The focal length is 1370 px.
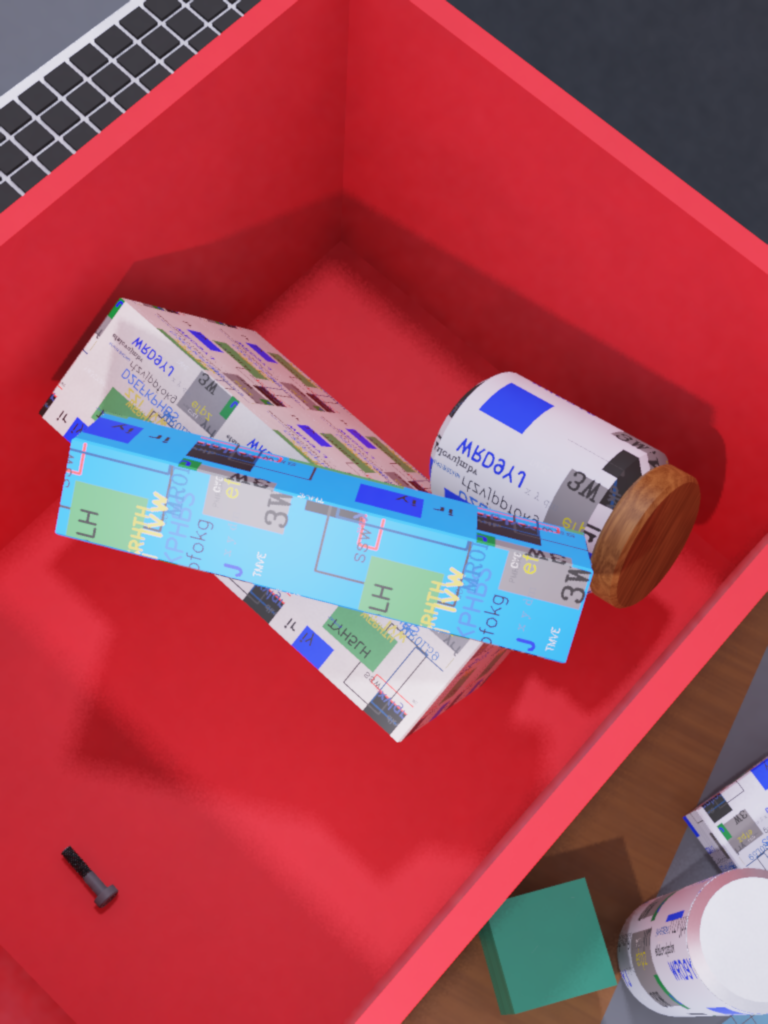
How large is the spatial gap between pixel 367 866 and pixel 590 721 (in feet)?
0.43

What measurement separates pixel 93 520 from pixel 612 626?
29.8 centimetres

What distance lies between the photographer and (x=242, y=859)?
0.64 m

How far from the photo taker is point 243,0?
0.80 metres

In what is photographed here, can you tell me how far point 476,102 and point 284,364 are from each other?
0.17 m

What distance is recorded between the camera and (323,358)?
2.420ft

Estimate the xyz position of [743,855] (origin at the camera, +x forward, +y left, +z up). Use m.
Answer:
(0.633, -0.166, -0.159)

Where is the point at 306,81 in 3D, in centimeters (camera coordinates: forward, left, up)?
(60.5, 3.4, 19.0)

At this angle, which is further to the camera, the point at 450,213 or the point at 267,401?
the point at 450,213

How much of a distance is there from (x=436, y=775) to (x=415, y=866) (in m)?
0.04

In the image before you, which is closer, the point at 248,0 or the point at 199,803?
the point at 199,803

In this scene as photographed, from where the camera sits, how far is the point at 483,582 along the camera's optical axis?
1.633ft

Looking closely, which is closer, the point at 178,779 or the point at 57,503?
the point at 178,779

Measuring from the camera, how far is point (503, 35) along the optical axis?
148.5cm

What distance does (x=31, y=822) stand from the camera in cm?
64.4

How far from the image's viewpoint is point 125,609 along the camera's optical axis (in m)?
0.68

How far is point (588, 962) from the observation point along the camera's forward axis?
1.945ft
